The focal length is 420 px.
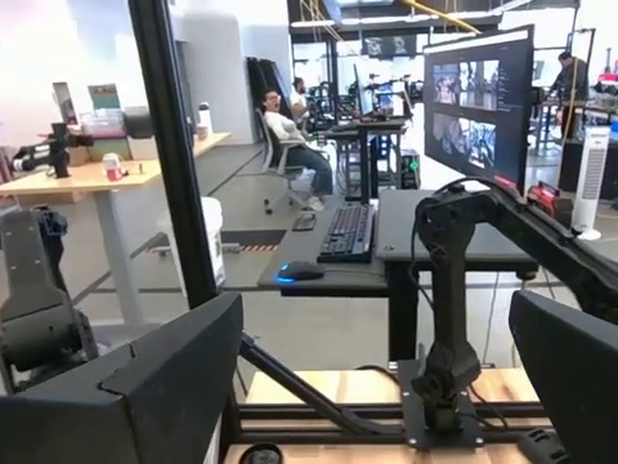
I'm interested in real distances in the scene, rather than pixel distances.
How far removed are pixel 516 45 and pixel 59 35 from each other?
4.941 metres

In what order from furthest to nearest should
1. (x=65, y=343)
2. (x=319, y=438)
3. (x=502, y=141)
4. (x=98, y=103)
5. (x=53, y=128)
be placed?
(x=98, y=103) > (x=53, y=128) > (x=502, y=141) > (x=319, y=438) > (x=65, y=343)

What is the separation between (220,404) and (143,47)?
494 mm

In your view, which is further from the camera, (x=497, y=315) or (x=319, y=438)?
(x=497, y=315)

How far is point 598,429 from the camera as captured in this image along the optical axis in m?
0.071

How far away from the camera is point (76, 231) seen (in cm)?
424.9

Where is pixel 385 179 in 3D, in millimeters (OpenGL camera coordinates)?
(725, 489, -3881)

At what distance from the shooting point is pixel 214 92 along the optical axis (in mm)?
5224

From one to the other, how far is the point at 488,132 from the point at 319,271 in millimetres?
556

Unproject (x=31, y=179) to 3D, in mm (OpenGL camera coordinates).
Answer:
(-1374, 259, -2174)

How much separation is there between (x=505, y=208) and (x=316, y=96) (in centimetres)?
464.2

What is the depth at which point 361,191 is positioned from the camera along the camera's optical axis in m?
3.853

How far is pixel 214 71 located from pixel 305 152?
2014 millimetres

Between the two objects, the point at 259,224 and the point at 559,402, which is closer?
the point at 559,402

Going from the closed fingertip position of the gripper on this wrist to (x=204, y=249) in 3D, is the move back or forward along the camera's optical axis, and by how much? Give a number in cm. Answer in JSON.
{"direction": "forward", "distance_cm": 48.5}

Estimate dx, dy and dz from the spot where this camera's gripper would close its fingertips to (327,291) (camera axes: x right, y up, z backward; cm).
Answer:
(3.2, -13.8, -99.3)

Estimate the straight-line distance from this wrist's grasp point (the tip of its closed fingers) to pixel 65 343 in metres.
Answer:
0.399

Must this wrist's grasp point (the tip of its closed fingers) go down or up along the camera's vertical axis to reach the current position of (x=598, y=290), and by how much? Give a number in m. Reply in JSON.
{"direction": "down", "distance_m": 0.039}

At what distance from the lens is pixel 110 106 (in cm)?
275.3

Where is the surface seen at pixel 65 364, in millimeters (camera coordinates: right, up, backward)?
(-230, -125, -410)

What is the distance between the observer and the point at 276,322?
8.441 feet

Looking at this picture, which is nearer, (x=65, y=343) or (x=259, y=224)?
(x=65, y=343)

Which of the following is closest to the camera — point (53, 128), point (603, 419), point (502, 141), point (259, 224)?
point (603, 419)

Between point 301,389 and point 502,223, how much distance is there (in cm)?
40.0

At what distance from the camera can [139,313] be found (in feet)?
8.601

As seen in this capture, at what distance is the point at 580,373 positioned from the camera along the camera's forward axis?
76 millimetres

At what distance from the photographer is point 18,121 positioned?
458.2 centimetres
